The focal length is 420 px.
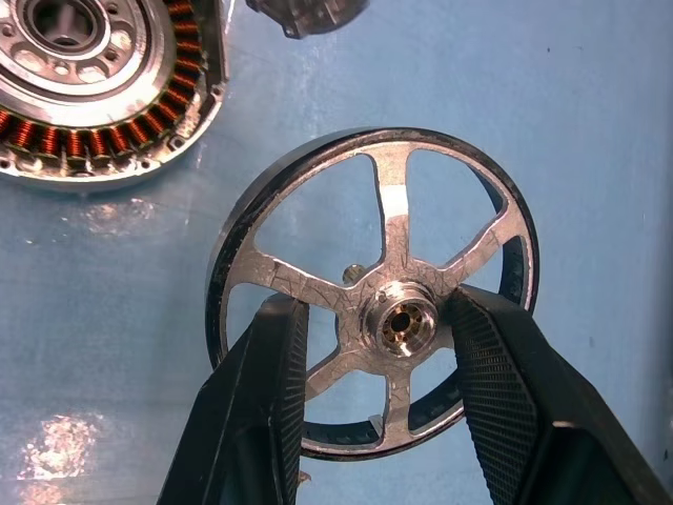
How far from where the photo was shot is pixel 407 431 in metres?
0.104

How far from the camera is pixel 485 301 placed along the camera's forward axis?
0.274ft

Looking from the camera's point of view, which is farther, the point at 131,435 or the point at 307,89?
the point at 307,89

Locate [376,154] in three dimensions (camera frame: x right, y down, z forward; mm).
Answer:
(10, -21, 89)

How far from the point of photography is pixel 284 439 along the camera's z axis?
64 millimetres

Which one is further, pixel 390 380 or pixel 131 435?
pixel 131 435

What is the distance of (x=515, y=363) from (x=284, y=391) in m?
0.038

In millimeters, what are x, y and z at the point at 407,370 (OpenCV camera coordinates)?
(18, 28, 100)

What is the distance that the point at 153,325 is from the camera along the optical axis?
6.58 inches

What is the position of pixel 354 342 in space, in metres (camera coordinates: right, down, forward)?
(0.006, 0.021, 0.096)

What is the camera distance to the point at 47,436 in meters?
0.146

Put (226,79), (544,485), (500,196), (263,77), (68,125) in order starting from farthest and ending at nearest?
(263,77) → (226,79) → (68,125) → (500,196) → (544,485)

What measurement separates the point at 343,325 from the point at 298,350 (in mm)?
17

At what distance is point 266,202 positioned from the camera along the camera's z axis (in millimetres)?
86

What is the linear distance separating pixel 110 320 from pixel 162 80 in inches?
3.58

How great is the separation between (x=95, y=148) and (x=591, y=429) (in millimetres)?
150

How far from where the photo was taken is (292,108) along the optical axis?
0.202 meters

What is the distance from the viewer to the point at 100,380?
0.516ft

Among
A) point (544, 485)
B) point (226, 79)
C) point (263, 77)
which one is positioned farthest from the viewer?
point (263, 77)

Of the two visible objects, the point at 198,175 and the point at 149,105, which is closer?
the point at 149,105

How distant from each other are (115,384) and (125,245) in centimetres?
5.4

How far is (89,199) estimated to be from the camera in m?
0.152

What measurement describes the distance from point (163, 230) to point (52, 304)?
0.153 ft
